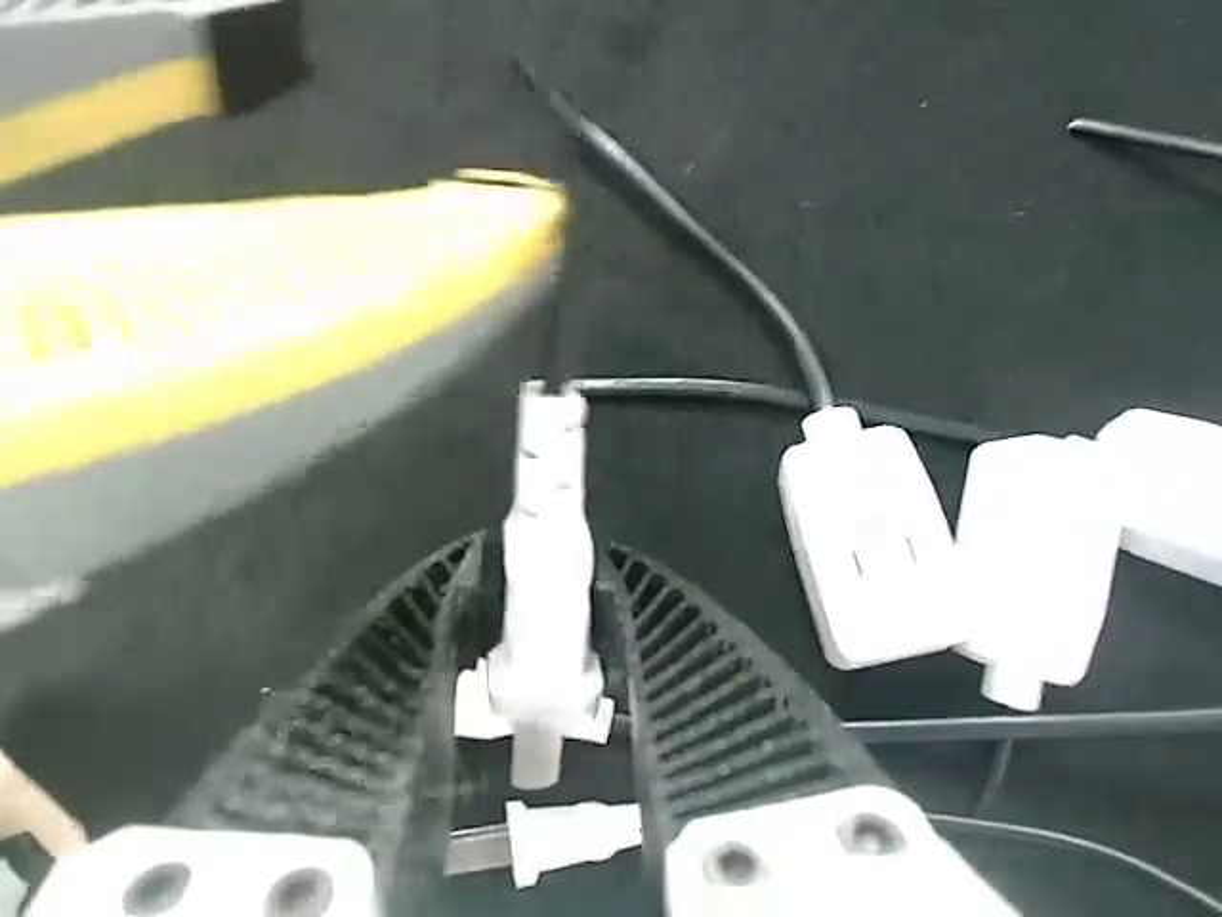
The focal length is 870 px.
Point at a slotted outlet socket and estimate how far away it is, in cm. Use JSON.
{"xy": [869, 545], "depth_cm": 18.3}
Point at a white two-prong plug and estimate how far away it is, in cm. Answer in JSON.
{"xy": [539, 633], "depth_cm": 12.0}
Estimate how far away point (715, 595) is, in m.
0.204
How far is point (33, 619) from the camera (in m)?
0.211
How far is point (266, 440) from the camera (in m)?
0.074
